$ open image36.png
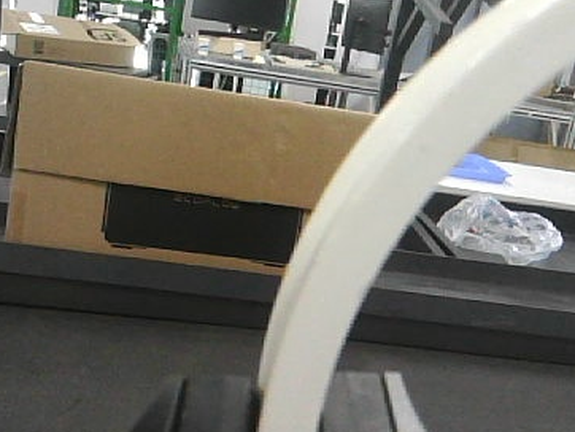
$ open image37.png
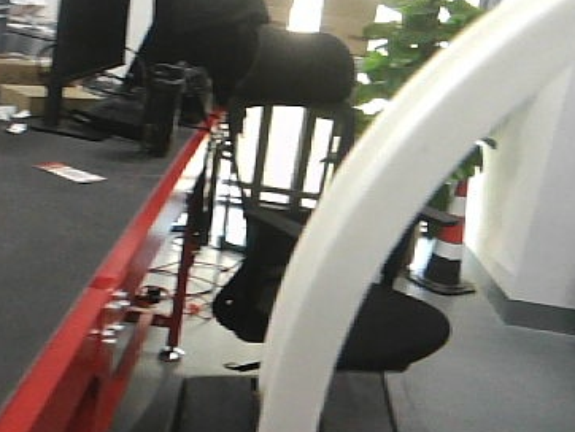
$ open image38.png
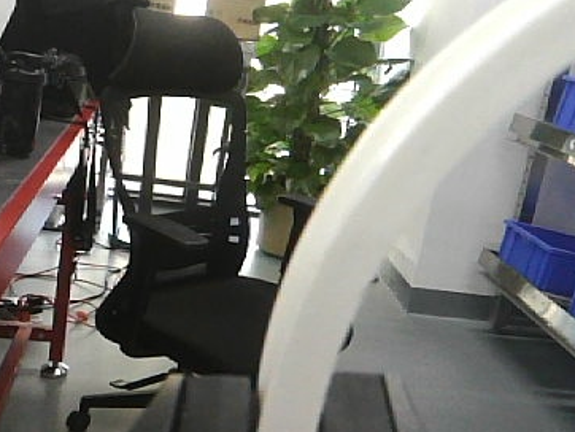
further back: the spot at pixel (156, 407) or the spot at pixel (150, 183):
The spot at pixel (150, 183)
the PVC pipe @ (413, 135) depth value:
0.09 m
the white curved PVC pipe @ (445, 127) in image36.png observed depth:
0.09 m
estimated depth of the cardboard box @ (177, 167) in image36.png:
0.94 m
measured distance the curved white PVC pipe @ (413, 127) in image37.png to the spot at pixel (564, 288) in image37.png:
3.16 m
